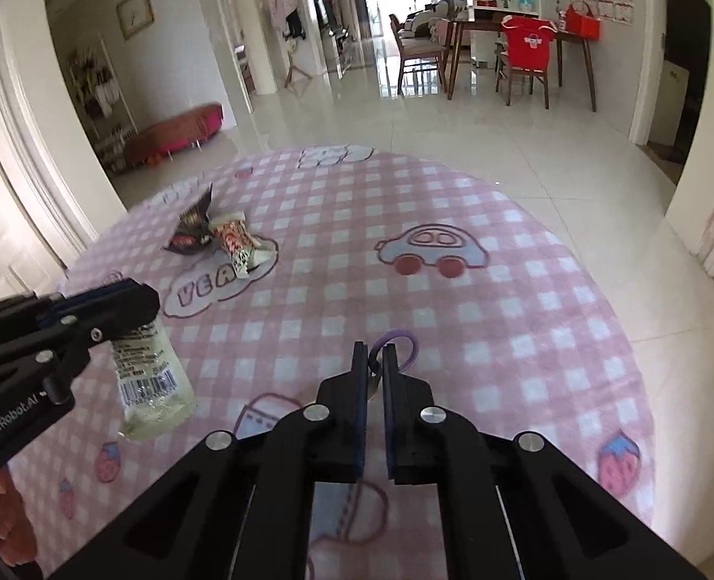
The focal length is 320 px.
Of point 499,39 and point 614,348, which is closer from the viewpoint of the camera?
point 614,348

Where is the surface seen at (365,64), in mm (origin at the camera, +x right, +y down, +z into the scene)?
(77, -3010, 3464)

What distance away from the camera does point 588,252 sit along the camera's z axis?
3.138 ft

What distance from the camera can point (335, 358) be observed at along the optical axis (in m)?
0.138

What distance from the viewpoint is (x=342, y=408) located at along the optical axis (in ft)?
0.271

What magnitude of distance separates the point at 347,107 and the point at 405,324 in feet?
8.645

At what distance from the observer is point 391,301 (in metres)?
0.153

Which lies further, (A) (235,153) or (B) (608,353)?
(A) (235,153)

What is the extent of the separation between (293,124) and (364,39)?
310.9cm

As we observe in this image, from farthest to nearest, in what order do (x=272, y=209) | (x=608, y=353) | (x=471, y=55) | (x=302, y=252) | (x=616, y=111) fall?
(x=471, y=55), (x=616, y=111), (x=272, y=209), (x=302, y=252), (x=608, y=353)

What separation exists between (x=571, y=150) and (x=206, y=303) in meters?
2.037

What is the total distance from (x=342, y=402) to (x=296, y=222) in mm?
146

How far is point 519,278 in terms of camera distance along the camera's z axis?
0.479ft

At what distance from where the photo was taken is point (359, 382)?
0.093m

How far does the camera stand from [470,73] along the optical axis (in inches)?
105.88

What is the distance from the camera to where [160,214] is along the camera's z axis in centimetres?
26.0

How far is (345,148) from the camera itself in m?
0.264

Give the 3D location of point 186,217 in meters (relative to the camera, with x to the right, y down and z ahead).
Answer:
(-0.144, -0.059, 0.234)

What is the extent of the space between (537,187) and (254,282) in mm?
1472

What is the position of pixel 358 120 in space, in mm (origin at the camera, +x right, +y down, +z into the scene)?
(-4, -1216, 2048)

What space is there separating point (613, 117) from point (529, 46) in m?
0.894

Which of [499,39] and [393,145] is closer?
[393,145]

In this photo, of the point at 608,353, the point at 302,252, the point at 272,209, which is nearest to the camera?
the point at 608,353
